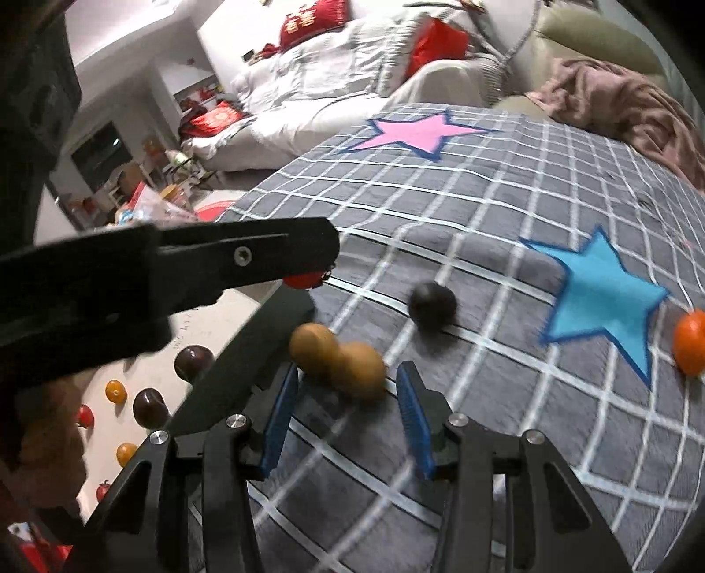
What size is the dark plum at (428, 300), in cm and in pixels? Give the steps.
Actual size ≈ 2.7 cm
Edges: (417, 283), (446, 327)
Size in pixels = √((446 − 417)² + (327 − 283)²) = 53 px
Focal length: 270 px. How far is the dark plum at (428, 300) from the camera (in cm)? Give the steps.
Depth = focal length × actual size ÷ size in pixels = 270 × 2.7 ÷ 53 = 13.8 cm
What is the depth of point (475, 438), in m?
0.06
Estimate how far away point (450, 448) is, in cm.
6.6
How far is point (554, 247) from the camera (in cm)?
14.4
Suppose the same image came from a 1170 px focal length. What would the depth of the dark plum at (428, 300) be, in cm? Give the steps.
Depth = focal length × actual size ÷ size in pixels = 1170 × 2.7 ÷ 53 = 59.6 cm
